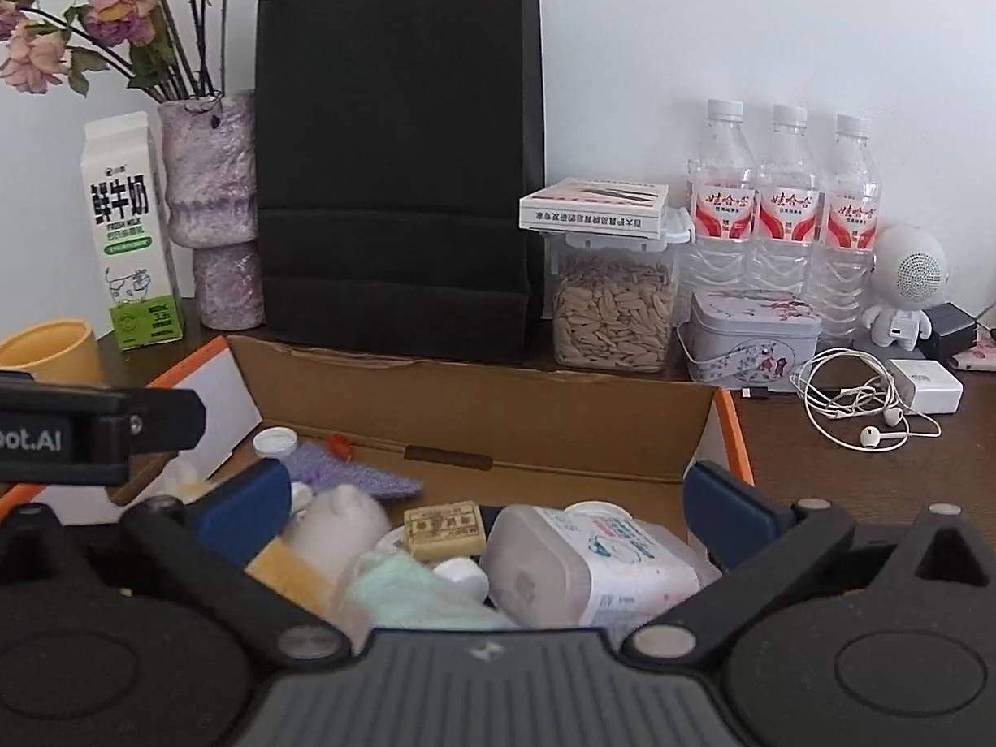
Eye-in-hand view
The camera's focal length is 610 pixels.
what depth is the box located at (742, 338) at
around 444 millimetres

Say which is nearer to the lens: the small eraser located at (440, 533) or the white round lid located at (274, 441).
the small eraser

Compute the depth of the black bag located at (400, 97) in camera coordinates.
around 462 millimetres

